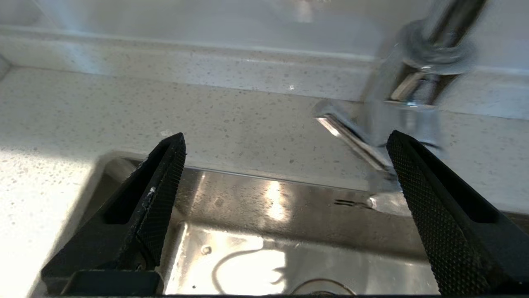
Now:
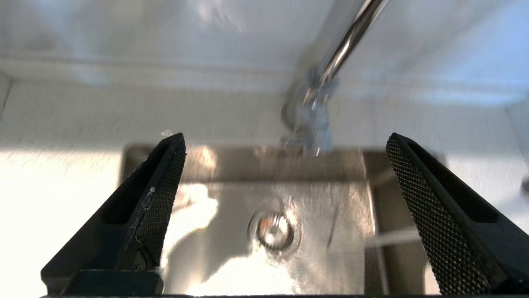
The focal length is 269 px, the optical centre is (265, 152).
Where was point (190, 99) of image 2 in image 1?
[210, 98]
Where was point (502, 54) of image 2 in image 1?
out of view
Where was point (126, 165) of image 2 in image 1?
[103, 180]
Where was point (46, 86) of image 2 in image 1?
[42, 72]
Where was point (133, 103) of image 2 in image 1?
[133, 99]
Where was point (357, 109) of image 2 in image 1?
[492, 133]
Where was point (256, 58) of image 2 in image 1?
[308, 25]
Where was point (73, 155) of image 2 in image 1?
[36, 159]
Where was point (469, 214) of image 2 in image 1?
on the gripper
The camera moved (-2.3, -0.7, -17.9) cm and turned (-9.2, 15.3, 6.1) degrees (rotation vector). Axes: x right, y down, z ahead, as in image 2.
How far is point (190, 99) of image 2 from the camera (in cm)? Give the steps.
Match in image 1: (210, 98)
Lens distortion: small
Without the rotation = (210, 98) rotated by (9.2, -15.3, -6.1) degrees = (115, 54)
Parallax in x = 115 - 190 = -75 px
Pixels from centre = 115 - 265 = -150 px
Depth = (focal length · move right - pixels from centre · move ahead) / parallax = (269 · (-2.3) - (-150) · (-17.9)) / (-75) = (-618.7 - 2685) / (-75) = -3303.7 / (-75) = 44.0 cm
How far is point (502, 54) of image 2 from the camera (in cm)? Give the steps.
Match in image 1: out of view, so can't triangulate
Depth by eye ≈ 39.3 cm
